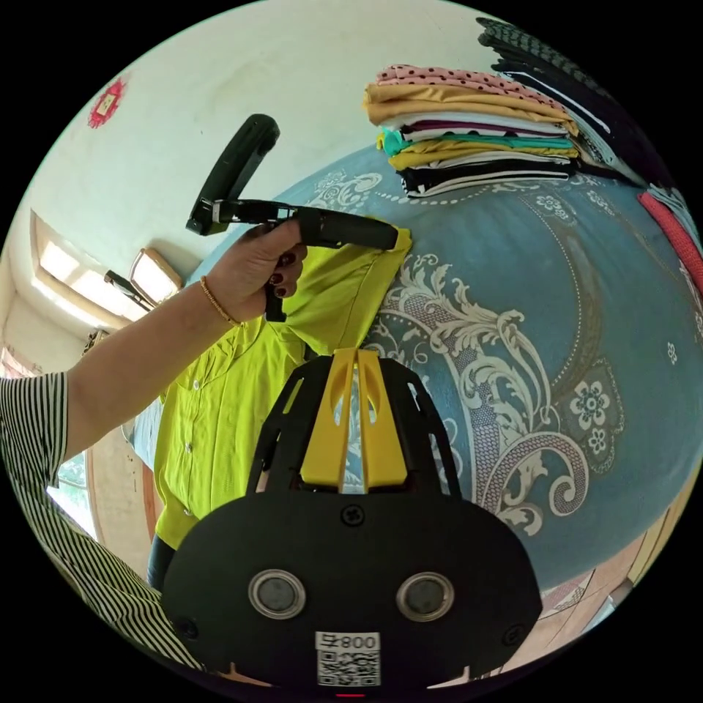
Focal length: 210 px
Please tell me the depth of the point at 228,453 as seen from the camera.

0.286 meters

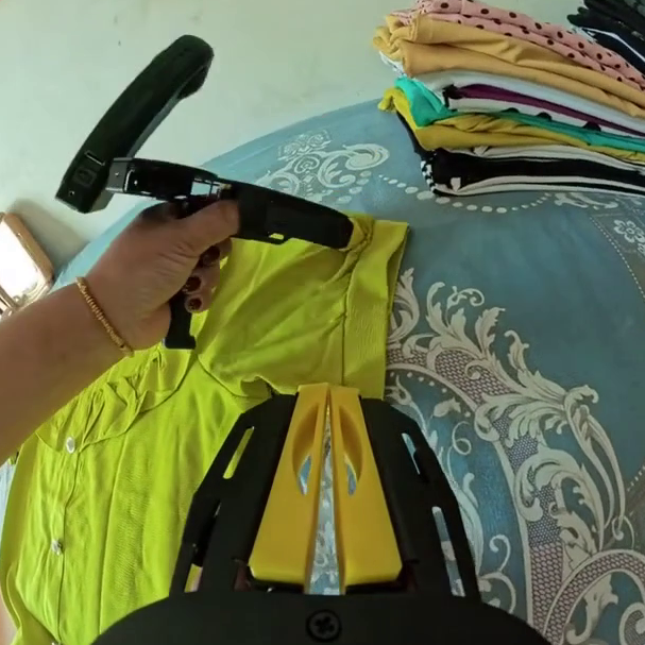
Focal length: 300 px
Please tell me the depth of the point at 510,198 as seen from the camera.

0.310 meters

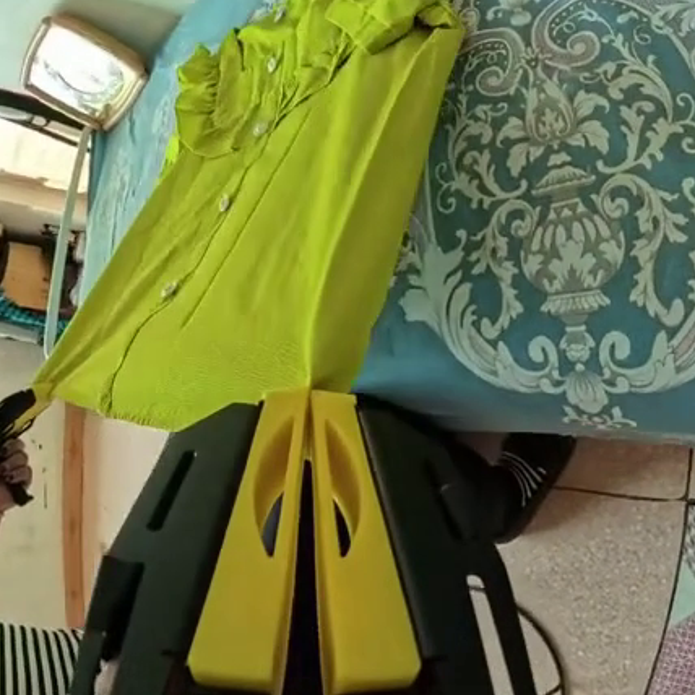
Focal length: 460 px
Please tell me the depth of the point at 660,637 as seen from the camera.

0.663 meters

